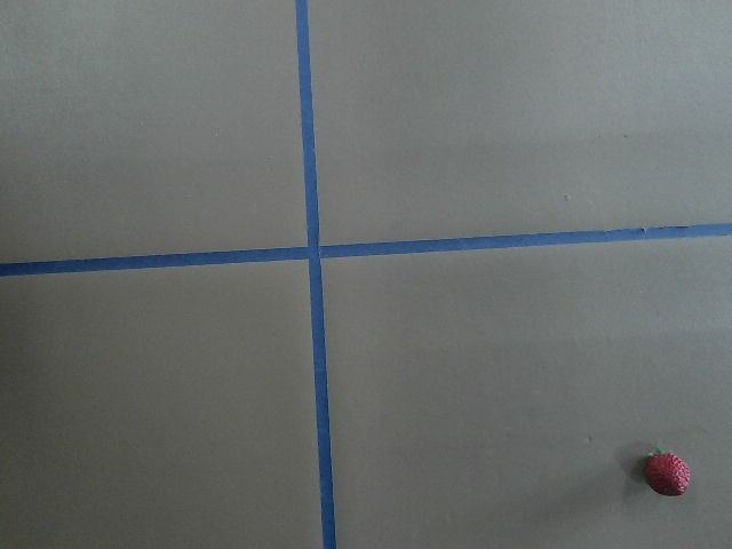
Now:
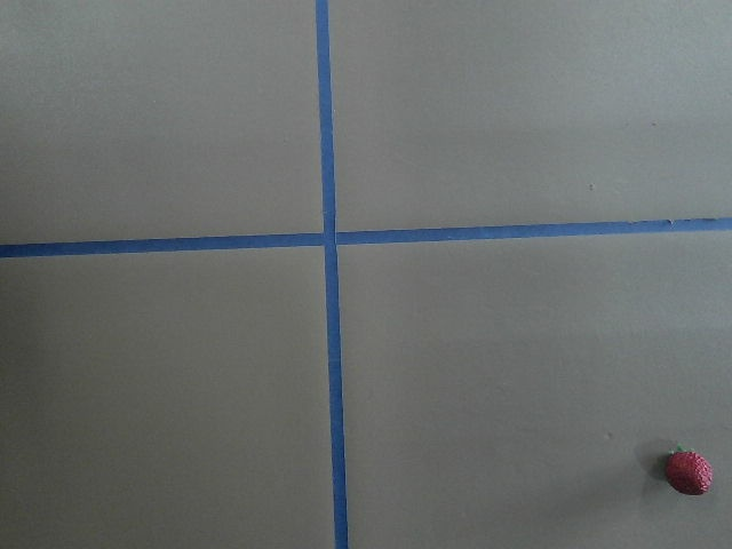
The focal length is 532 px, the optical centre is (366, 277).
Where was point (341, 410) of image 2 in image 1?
[327, 418]
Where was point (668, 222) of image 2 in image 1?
[642, 230]
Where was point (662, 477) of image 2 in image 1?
[642, 479]
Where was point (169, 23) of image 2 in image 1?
[156, 47]
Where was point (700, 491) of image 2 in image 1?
[678, 492]
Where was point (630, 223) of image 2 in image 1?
[605, 232]
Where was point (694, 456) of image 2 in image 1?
[672, 458]
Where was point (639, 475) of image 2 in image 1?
[620, 477]
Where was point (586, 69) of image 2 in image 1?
[559, 84]
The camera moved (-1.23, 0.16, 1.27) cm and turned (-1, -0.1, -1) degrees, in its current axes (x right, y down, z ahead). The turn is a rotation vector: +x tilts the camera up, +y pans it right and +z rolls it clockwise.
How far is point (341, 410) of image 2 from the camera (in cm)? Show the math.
Match in image 1: (327, 418)
Lens distortion: small
Corrected for the turn = (327, 418) rotated by (1, 0.1, 1) degrees = (326, 407)
Shift in x = 326 - 341 = -15 px
Pixels from centre = 326 - 366 = -40 px
Depth = (focal length * move right - pixels from centre * move ahead) / shift = (532 * (-1.23) - (-40) * 1.27) / (-15) = (-654.36 - (-50.8)) / (-15) = -603.56 / (-15) = 40.2 cm
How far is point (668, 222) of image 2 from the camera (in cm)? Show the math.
Match in image 1: (642, 230)
Lens distortion: small
Corrected for the turn = (642, 230) rotated by (1, 0.1, 1) degrees = (644, 225)
Shift in x = 644 - 668 = -24 px
Pixels from centre = 644 - 366 = 278 px
Depth = (focal length * move right - pixels from centre * move ahead) / shift = (532 * (-1.23) - 278 * 1.27) / (-24) = (-654.36 - 353.06) / (-24) = -1007.42 / (-24) = 42.0 cm
